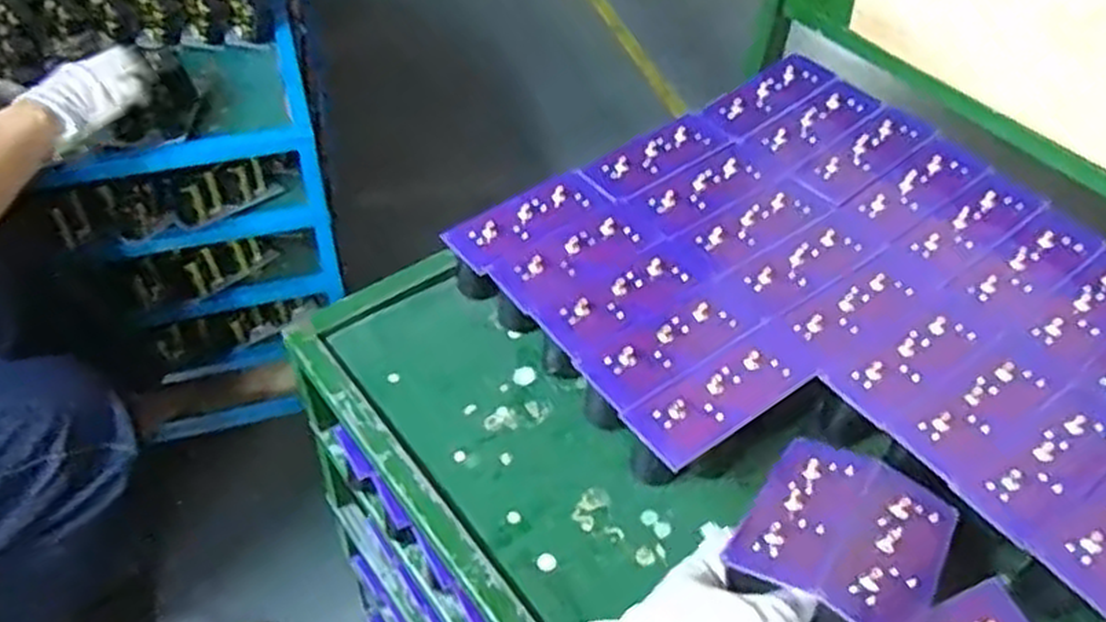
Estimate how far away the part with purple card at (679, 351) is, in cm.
63.4
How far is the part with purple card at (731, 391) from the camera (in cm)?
60.4
